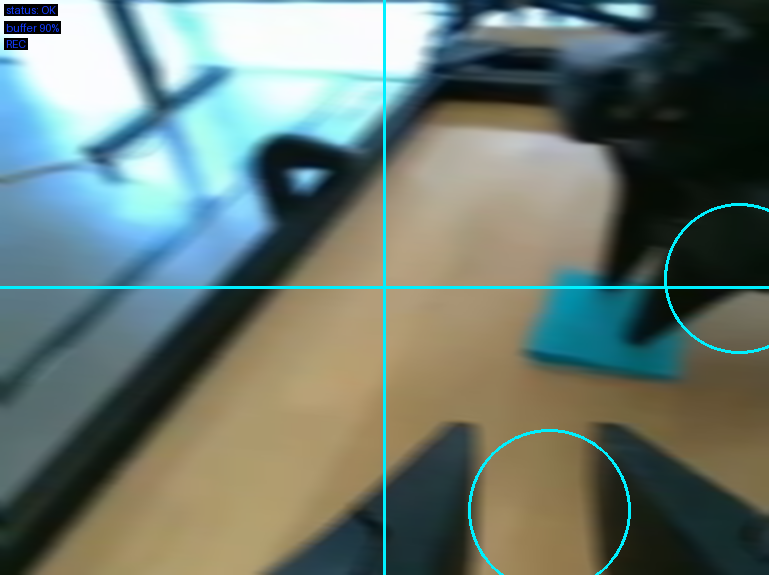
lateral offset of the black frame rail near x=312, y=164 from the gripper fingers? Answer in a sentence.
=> It's 12.2 centimeters to the left.
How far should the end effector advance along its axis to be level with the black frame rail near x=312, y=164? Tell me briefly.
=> 40.8 centimeters or so.
